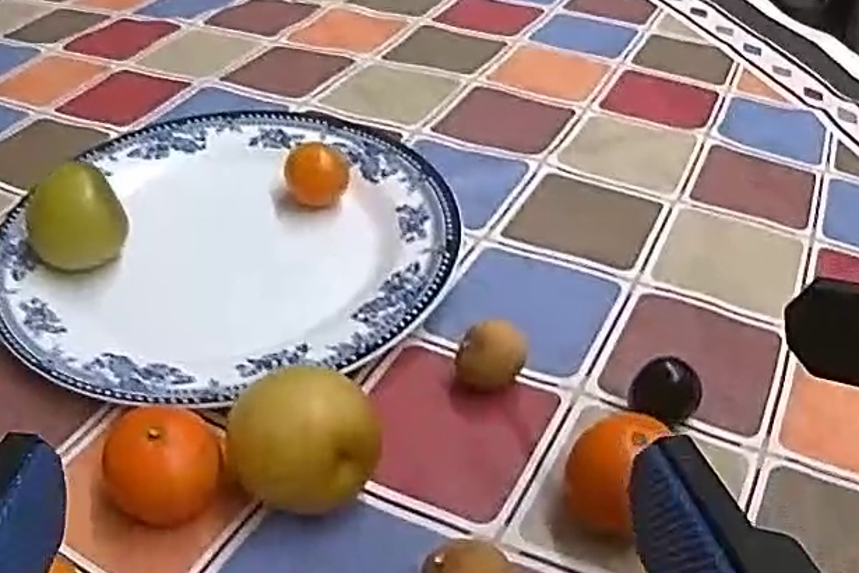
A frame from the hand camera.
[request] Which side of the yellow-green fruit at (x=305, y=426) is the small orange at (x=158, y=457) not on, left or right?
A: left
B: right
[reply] B
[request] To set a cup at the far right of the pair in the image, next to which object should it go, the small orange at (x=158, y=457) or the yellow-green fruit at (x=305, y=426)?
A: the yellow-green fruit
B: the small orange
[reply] A
